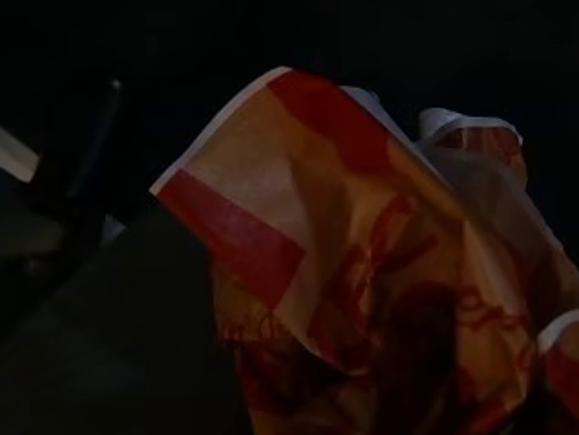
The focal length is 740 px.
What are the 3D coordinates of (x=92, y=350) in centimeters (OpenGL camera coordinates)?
(-4.3, -2.9, -17.0)

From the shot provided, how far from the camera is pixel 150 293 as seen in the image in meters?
0.18

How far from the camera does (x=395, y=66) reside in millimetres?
577

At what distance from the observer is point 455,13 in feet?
1.85

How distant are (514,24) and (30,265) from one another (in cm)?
43.3

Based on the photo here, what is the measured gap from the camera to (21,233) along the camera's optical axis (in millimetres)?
529

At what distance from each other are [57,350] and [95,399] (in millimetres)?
23

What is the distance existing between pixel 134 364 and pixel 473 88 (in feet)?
1.52

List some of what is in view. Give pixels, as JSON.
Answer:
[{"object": "crumpled red-and-white wrapper", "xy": [410, 430]}]

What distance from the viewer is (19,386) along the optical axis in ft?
0.55

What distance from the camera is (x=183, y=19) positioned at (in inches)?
23.52

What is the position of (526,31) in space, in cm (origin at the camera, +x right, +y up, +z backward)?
(18.6, 14.6, -55.8)

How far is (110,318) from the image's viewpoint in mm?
178

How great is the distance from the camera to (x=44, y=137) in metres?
0.63
